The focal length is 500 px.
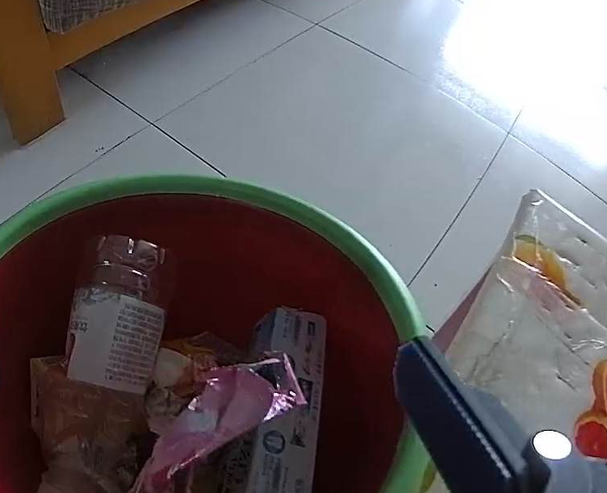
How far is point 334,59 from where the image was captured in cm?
117.2

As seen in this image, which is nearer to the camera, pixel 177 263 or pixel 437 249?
pixel 177 263

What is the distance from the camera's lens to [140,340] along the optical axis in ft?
0.825

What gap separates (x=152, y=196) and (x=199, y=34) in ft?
3.382

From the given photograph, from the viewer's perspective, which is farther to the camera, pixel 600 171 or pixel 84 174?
pixel 600 171

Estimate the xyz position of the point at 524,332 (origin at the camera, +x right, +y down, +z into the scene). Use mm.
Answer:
(139, 54, 286)

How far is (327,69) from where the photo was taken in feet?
3.738

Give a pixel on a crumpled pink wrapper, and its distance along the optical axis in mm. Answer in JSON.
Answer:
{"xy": [192, 455], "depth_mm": 204}

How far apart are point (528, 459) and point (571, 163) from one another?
124.1 cm

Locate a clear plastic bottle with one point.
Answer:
[119,318]

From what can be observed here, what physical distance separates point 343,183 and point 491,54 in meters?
0.775

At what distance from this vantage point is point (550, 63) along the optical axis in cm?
138.9

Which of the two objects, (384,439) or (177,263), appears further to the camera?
(177,263)

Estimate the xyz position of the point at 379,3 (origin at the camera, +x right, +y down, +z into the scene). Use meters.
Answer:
(0.264, -0.733, 1.397)

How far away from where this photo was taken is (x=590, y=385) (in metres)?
0.272

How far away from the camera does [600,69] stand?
4.763 feet

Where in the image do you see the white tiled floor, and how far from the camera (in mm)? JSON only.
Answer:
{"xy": [281, 100], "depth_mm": 1048}

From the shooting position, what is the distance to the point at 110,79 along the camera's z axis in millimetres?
1009

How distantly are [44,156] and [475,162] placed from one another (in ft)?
2.936

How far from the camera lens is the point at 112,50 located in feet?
3.521
